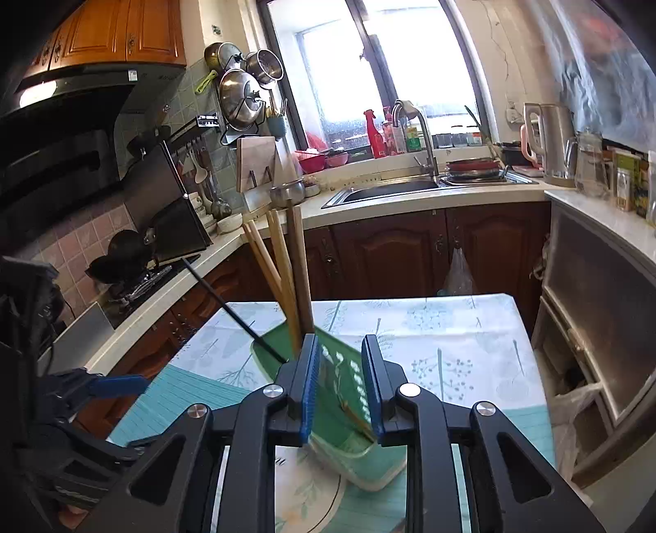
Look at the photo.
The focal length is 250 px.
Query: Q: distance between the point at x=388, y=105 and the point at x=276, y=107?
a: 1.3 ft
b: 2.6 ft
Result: b
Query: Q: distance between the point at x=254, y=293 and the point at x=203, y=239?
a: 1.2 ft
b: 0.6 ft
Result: a
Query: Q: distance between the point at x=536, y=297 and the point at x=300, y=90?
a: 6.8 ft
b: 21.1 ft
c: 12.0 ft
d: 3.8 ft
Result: a
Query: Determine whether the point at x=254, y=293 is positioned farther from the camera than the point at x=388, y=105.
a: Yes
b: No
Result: b
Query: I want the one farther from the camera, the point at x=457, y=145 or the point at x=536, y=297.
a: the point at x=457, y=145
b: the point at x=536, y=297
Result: a
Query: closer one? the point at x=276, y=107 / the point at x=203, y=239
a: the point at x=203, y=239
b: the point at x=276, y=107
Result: a
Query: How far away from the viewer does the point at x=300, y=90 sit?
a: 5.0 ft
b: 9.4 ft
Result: a
